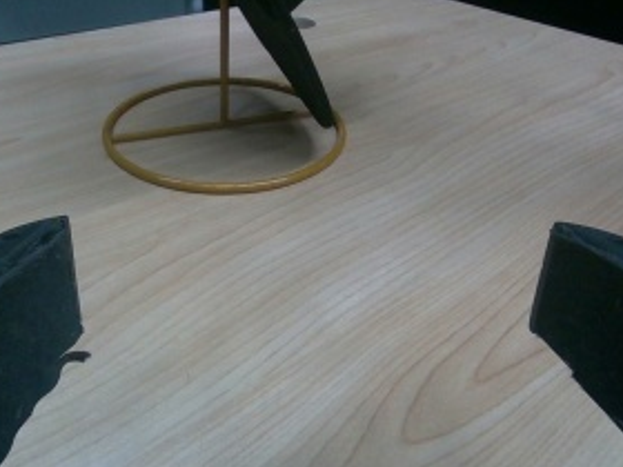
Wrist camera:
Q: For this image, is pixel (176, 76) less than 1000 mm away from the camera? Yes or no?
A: yes
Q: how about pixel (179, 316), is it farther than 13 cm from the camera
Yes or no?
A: yes
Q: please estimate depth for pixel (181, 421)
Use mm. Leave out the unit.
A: 158
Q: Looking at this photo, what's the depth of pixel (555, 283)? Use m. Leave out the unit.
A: 0.089
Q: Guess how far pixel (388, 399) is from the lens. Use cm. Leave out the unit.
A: 17.4
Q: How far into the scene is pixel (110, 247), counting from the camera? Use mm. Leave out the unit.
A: 220
